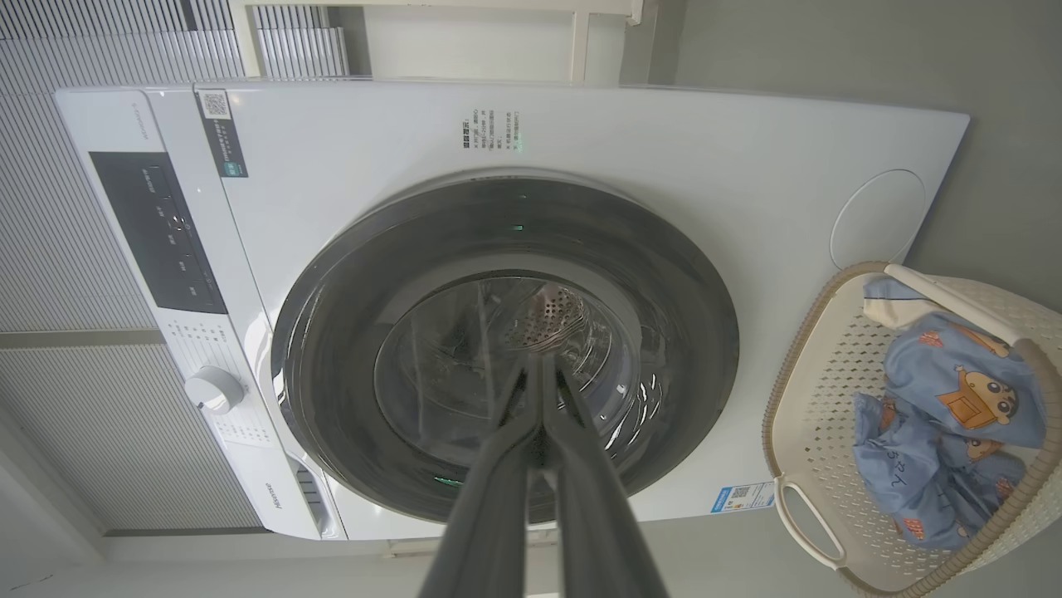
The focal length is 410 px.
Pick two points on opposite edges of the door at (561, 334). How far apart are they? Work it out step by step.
True size ≈ 42.4 cm
Edge pixels: (283, 375), (733, 309)
Size in pixels = √((733 - 283)² + (375 - 309)²) = 455 px
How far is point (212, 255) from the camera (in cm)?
36.6
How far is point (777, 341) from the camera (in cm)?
47.3
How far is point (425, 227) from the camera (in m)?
0.310
